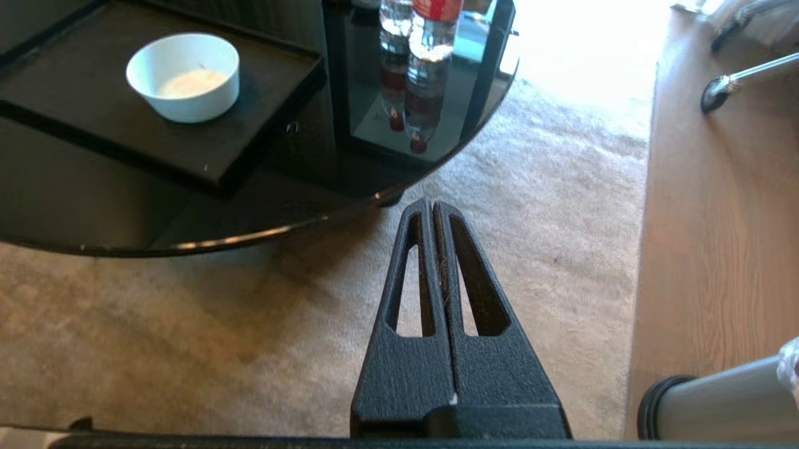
Is the bowl at (x=181, y=72) too wide for gripper fingers that max out at 0.19 metres?
[1] Yes [2] No
Answer:
[2] No
Picture the camera frozen in place: which way must the tray at (x=67, y=94) move to reach the horizontal centre of the image?
[1] left [2] right
Answer:
[2] right
Does the bowl at (x=181, y=72) need moving right or left to be centred horizontally in the frame?
[1] right [2] left
Answer:
[1] right
